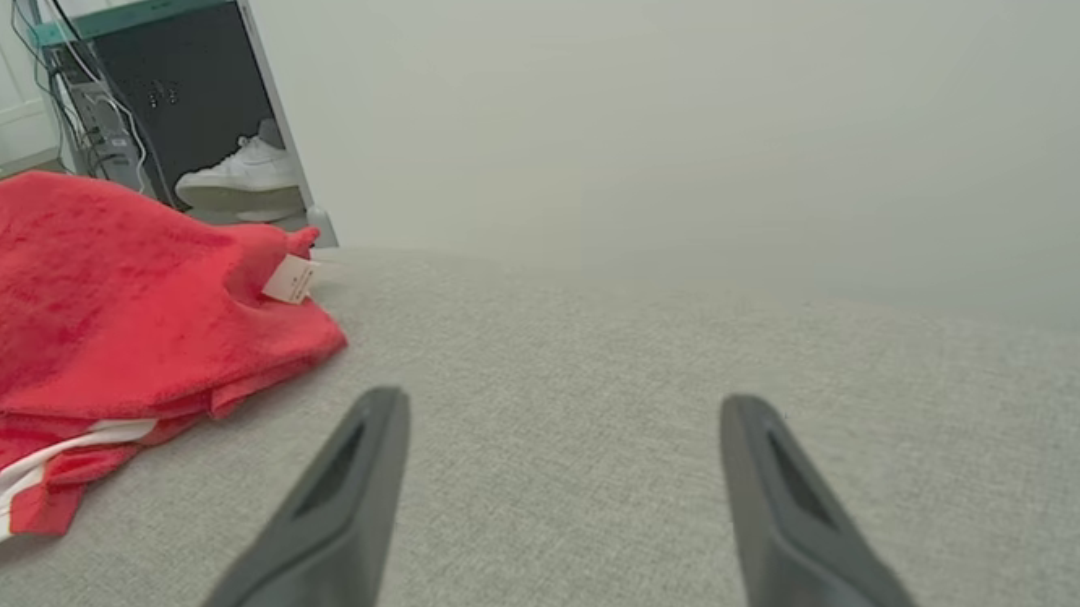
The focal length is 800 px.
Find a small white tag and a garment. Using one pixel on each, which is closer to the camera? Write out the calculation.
Small white tag: pixel (286, 288), depth: about 41.1 cm
Garment: pixel (91, 333), depth: about 34.8 cm
Depths: 34.8 < 41.1
Answer: garment
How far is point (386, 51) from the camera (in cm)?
86.5
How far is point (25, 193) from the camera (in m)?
0.34
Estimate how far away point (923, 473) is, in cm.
26.0
